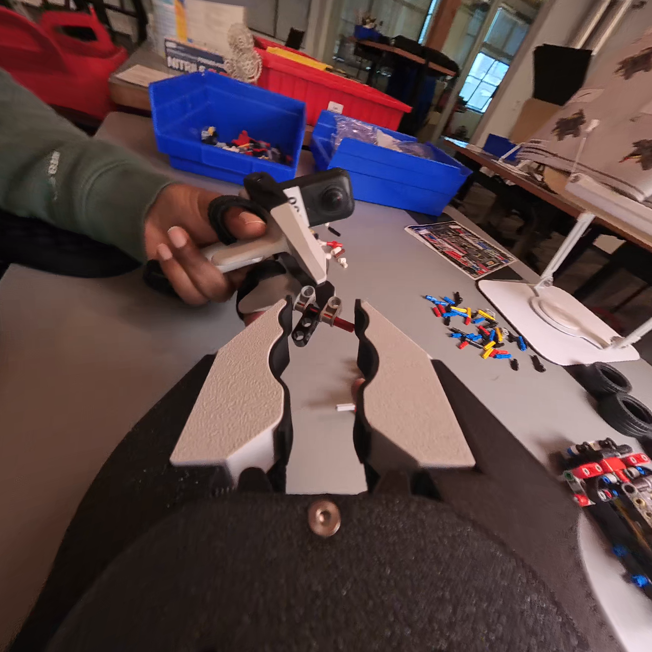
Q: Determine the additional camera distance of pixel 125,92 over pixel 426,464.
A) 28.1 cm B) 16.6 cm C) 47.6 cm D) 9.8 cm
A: C
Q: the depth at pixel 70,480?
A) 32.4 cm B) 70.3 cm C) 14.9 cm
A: C
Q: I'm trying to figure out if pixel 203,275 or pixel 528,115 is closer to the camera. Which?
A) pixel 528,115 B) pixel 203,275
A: B
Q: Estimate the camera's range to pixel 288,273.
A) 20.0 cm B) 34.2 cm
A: A
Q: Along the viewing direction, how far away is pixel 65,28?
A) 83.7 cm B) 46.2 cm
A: A
